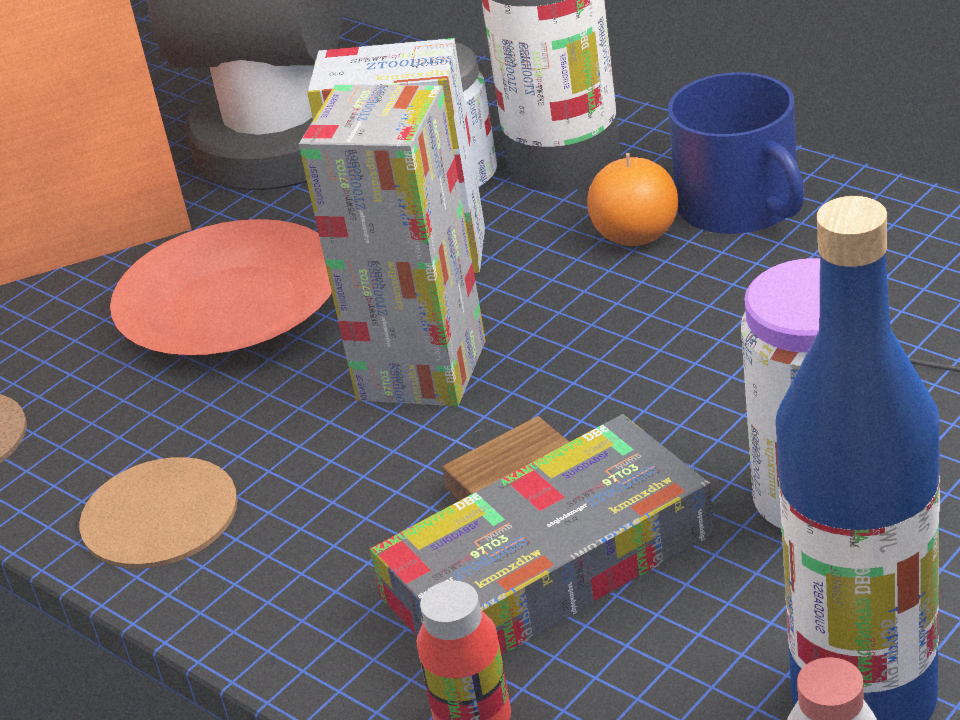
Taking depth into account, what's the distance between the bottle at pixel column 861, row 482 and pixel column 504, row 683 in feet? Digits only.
0.8
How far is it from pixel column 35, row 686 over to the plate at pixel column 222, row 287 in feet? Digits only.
3.4
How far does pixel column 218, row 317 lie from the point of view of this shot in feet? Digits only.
4.5
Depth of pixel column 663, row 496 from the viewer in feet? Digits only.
3.6
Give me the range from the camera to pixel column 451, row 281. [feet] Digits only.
4.1
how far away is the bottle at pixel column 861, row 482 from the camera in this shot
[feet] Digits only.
2.9
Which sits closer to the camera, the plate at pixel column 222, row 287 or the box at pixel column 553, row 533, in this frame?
box
